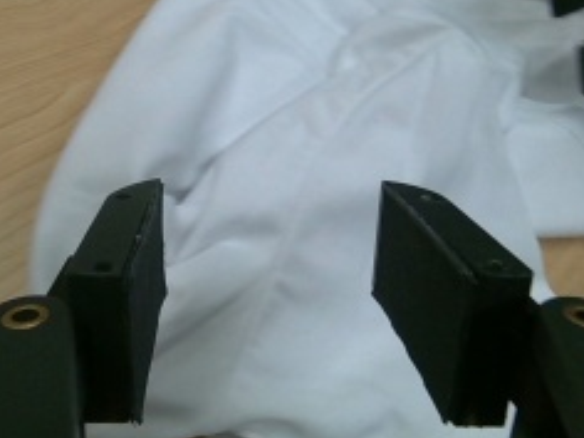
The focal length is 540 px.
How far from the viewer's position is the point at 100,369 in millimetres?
72

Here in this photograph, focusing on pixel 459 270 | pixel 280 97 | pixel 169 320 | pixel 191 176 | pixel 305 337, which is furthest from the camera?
pixel 280 97

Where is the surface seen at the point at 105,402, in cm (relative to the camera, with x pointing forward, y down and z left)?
(7.4, 2.6, 2.6)

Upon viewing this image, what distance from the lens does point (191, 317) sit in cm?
12.6

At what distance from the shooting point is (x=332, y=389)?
0.15 metres

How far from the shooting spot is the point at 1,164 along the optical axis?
0.16 m

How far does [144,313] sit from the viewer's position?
0.08 m

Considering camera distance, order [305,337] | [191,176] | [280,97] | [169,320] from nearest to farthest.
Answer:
[169,320] < [305,337] < [191,176] < [280,97]

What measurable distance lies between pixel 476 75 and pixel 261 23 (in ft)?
0.27

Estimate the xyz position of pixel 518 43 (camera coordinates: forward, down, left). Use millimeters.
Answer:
(258, -82, -103)

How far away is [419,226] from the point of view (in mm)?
87

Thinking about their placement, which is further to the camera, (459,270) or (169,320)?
(169,320)

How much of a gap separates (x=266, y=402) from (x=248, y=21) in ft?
0.46

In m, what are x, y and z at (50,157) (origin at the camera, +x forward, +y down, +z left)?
(0.169, -0.020, 0.080)

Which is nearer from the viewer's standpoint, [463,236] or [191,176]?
[463,236]

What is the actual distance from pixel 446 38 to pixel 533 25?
9.5cm

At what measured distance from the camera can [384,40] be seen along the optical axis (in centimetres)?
20.9

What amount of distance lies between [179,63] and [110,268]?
0.12 metres

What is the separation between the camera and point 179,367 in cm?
12.3

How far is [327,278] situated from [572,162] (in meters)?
0.12

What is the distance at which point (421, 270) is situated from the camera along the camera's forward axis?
0.09 m

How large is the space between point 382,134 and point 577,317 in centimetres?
10.8

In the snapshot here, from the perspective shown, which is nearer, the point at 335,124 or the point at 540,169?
the point at 335,124
